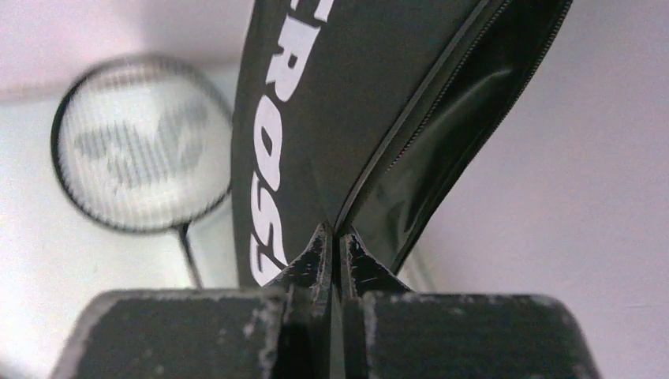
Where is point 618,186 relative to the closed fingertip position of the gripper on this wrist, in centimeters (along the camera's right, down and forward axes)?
(21.9, -2.0, 11.1)

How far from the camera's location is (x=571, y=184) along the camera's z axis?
0.292 m

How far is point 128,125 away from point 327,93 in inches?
14.51

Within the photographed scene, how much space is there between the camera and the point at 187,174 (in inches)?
16.10

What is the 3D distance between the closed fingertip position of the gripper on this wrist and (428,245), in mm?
371

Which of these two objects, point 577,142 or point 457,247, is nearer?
point 577,142

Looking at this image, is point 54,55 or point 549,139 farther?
point 54,55

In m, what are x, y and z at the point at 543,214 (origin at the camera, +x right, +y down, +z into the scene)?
(0.199, 0.023, 0.326)

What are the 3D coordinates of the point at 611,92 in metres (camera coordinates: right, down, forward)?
(0.201, -0.071, 0.247)

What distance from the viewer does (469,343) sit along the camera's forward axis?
3.1cm

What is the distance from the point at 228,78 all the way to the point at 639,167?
45.2 centimetres

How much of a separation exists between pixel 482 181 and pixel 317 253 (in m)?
0.323

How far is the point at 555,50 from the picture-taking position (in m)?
0.271

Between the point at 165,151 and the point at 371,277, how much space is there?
1.296 ft

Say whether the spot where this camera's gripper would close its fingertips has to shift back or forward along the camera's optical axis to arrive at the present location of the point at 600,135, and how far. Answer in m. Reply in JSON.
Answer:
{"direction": "forward", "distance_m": 0.111}

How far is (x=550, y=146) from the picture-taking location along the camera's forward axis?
0.299 m

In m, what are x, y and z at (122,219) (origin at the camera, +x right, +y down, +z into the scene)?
(-0.239, 0.032, 0.374)

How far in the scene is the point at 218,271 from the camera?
0.386 m

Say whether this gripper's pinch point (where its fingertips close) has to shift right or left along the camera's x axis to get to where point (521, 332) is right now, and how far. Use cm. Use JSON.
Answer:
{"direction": "right", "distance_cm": 1.8}

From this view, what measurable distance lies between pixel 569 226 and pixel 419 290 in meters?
0.206

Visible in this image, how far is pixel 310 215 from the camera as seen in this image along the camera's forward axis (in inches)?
6.03

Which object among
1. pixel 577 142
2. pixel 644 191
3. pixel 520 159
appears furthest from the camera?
pixel 520 159

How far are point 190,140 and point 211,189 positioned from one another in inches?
2.77

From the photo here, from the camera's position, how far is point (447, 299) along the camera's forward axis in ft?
0.111

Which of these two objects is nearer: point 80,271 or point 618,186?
point 618,186

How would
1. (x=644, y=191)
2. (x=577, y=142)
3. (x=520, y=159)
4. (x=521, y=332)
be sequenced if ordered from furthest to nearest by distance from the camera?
1. (x=520, y=159)
2. (x=577, y=142)
3. (x=644, y=191)
4. (x=521, y=332)

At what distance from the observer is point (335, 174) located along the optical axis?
5.36 inches
